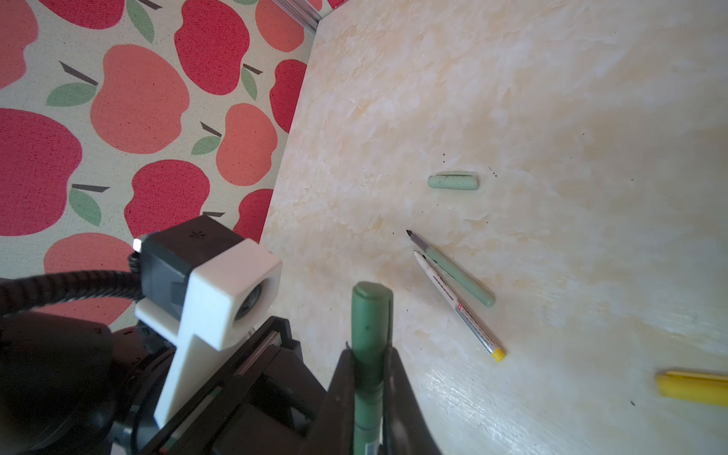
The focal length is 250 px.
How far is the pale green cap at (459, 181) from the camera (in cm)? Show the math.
Physical size ≈ 5.6 cm
Edge pixels: (427, 180), (478, 182)
Apparent size = √((478 − 427)² + (182 − 180)²) = 51 px
Distance = focal length × physical size / apparent size = 250 × 5.6 / 51 = 27.5 cm
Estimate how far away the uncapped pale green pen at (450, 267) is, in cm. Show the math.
Physical size ≈ 11.9 cm
Edge pixels: (407, 230), (493, 304)
Apparent size = √((493 − 407)² + (304 − 230)²) = 113 px
Distance = focal length × physical size / apparent size = 250 × 11.9 / 113 = 26.3 cm
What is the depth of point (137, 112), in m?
0.488
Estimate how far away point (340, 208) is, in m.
0.430
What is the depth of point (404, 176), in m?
0.347
